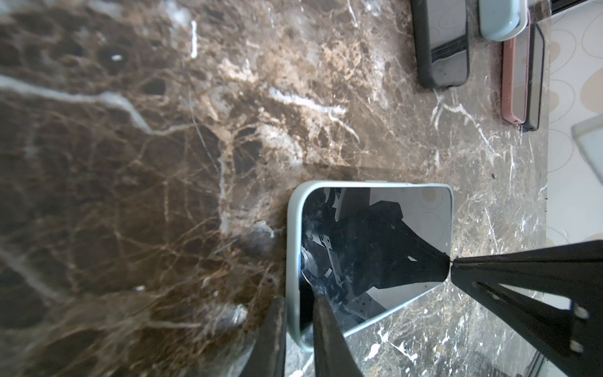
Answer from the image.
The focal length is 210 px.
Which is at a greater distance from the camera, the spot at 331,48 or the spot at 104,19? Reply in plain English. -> It would be the spot at 331,48.
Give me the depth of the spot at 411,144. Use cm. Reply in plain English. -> That's 15.9 cm.
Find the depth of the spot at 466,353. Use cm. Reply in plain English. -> The depth is 22.7 cm.
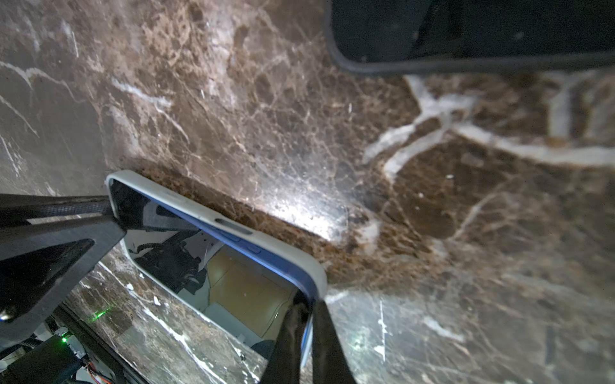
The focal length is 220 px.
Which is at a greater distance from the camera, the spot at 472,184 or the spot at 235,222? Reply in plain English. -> It would be the spot at 235,222.
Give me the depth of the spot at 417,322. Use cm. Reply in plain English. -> That's 9.2 cm.
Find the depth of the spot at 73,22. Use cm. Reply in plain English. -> The depth is 12.0 cm.
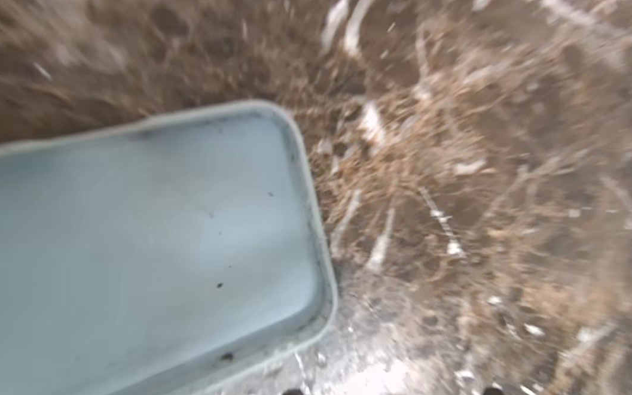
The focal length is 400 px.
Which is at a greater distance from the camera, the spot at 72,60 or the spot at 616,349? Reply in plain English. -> It would be the spot at 616,349.
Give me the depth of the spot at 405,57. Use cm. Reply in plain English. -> That's 14.9 cm.
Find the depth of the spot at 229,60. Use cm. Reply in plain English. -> The depth is 13.2 cm.
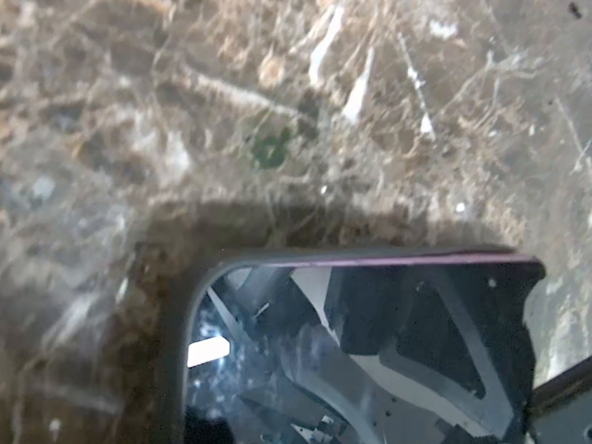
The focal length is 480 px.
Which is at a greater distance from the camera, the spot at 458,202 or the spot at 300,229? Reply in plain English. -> It would be the spot at 458,202.
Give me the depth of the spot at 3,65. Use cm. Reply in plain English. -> That's 7.6 cm.
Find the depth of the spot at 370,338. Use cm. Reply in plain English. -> The depth is 12.9 cm.
